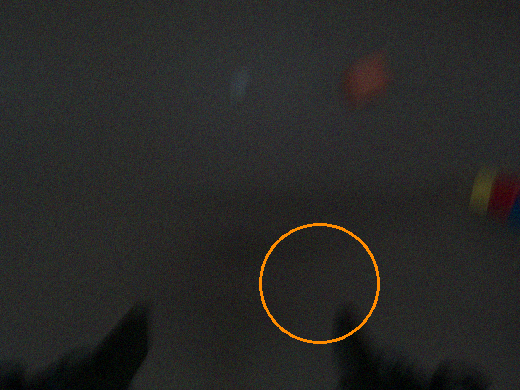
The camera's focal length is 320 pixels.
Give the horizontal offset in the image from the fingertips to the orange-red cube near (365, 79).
right by 161 mm
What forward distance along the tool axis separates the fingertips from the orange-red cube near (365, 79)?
318 mm
